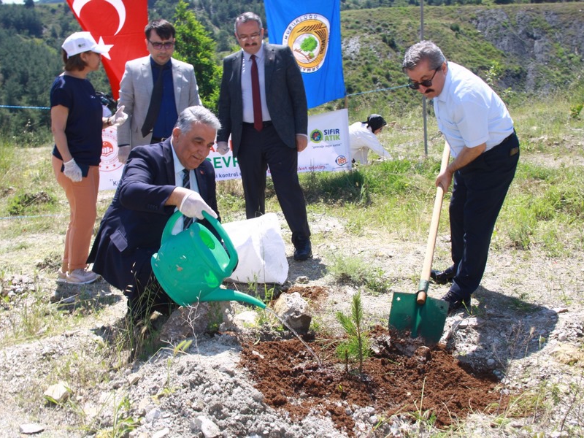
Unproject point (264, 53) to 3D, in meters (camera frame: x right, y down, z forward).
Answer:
(-0.22, -1.34, 4.59)

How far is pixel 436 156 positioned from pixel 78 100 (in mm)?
5920

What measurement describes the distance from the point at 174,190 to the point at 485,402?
189cm

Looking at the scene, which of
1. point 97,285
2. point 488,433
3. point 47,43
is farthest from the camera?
point 47,43

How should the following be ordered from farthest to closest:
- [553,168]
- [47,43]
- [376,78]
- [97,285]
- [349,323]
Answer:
[47,43] > [376,78] > [553,168] > [97,285] > [349,323]

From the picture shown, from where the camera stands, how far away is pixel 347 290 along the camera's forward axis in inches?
160

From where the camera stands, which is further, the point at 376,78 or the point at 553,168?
the point at 376,78

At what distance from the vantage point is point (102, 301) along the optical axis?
4.13 metres

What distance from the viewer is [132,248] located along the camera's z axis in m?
3.37

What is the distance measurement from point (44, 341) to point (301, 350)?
158cm

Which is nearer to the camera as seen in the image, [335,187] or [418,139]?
[335,187]

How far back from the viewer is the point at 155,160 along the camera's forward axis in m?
3.32

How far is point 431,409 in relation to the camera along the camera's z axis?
2687mm

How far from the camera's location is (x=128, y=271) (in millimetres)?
3315

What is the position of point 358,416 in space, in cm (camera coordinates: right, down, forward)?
(31, 92, 264)

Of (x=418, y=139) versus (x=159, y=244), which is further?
(x=418, y=139)

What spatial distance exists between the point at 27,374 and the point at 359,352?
1.81 meters

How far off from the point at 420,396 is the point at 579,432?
27.4 inches

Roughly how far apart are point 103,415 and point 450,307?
2212 mm

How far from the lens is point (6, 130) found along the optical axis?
17.1 metres

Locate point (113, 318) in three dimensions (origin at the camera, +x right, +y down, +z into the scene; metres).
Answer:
(-1.20, 0.67, 3.76)

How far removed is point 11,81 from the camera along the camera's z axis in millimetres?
24824

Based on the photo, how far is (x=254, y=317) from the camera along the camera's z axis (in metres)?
3.38
